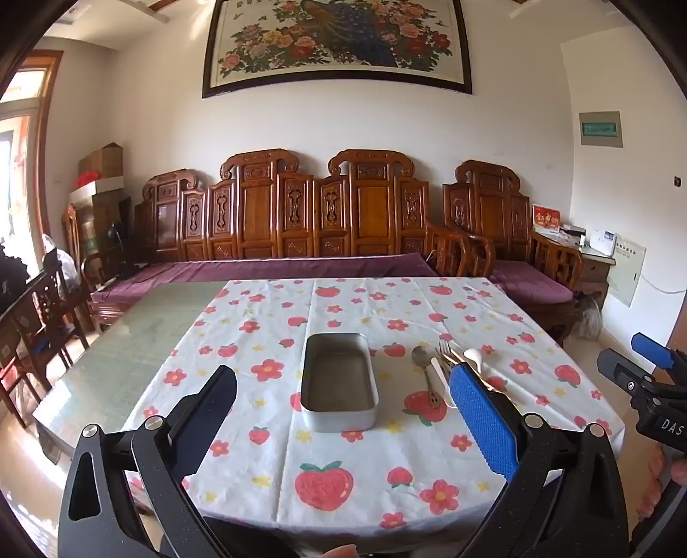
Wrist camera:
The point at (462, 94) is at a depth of 1269 mm.
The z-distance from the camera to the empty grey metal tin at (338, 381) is 492 mm.
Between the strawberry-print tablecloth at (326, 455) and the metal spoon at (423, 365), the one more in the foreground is the strawberry-print tablecloth.
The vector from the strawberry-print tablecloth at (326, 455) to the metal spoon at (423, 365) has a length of 286 mm.
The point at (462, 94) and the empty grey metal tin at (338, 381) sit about 1879 mm from each other.
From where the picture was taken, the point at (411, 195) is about 1512 mm away.
